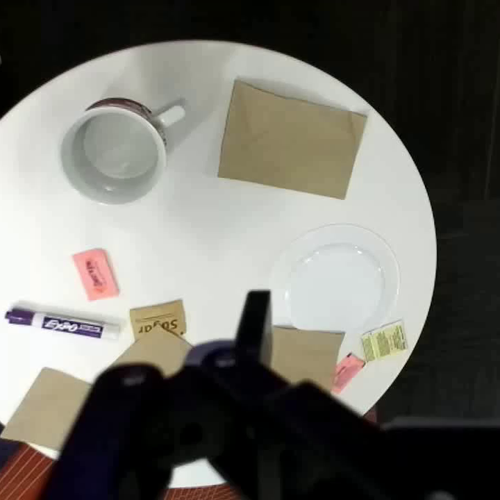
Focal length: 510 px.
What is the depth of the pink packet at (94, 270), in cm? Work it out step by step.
Real size: about 6.3 cm
Edges: (87, 250), (104, 299)
Apparent size = sqrt((104 - 87)^2 + (299 - 250)^2) = 52 px
Distance from the camera = focal length * real size / apparent size = 510 * 6.3 / 52 = 61.8 cm
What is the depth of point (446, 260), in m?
1.439
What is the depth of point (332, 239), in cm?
65.0
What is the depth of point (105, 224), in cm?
57.6
